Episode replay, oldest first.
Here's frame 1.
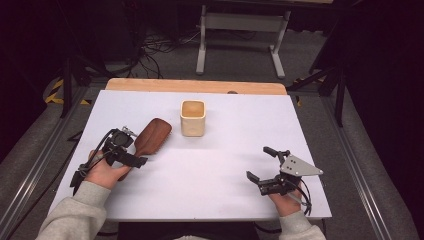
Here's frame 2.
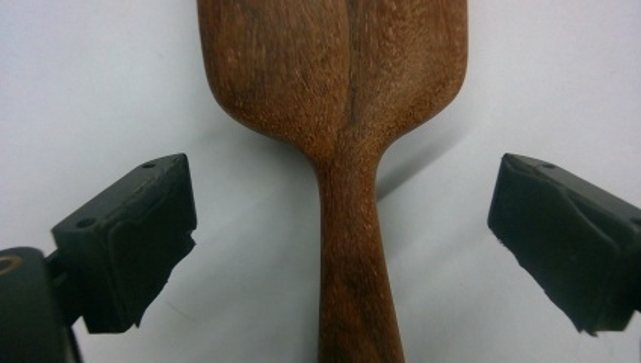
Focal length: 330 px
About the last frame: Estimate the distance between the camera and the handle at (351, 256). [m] Somewhere near 0.084 m.
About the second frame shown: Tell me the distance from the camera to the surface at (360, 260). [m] 0.084 m from the camera.
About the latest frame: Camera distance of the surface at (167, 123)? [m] About 0.129 m from the camera.
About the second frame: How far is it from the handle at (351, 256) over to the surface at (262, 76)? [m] Approximately 0.057 m.
